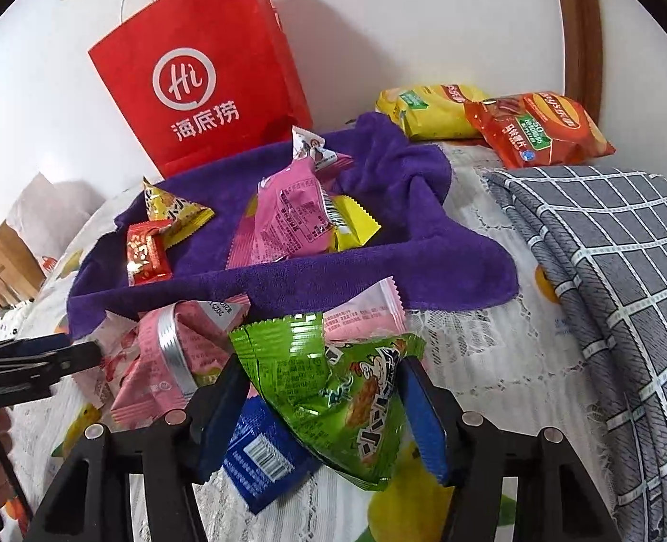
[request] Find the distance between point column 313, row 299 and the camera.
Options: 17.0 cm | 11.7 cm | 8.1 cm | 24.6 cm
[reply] 17.0 cm
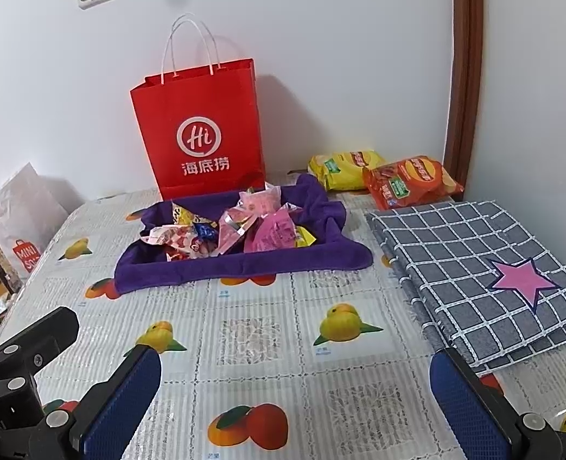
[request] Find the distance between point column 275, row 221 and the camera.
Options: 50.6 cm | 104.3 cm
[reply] 50.6 cm
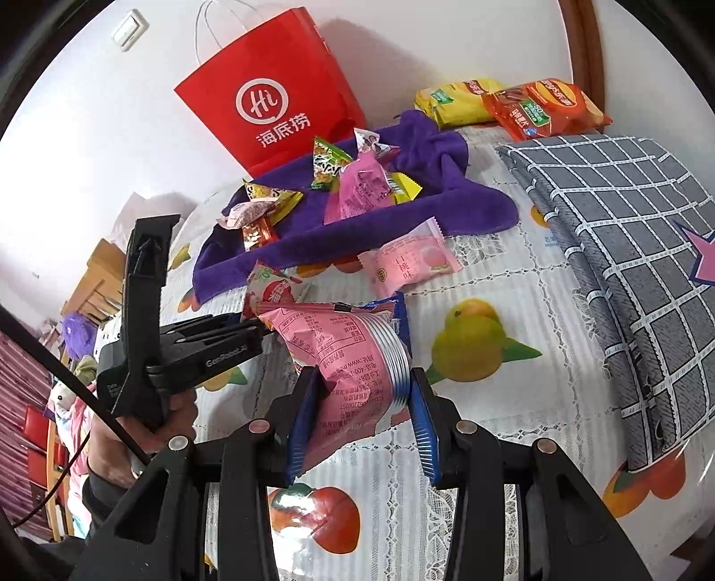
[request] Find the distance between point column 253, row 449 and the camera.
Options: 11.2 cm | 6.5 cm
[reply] 6.5 cm
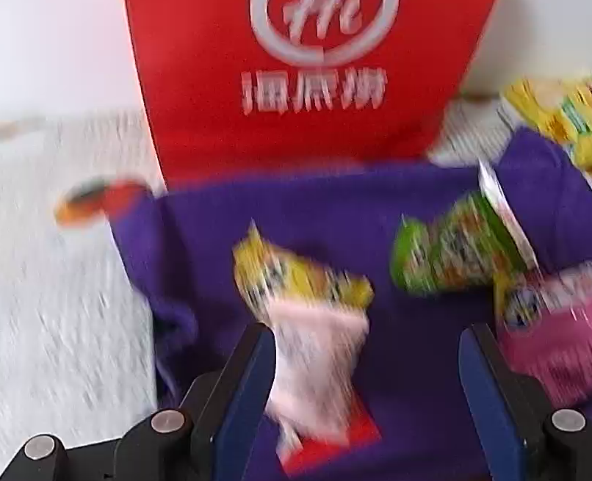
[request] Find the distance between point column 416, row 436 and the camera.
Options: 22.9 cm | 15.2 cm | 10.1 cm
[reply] 22.9 cm
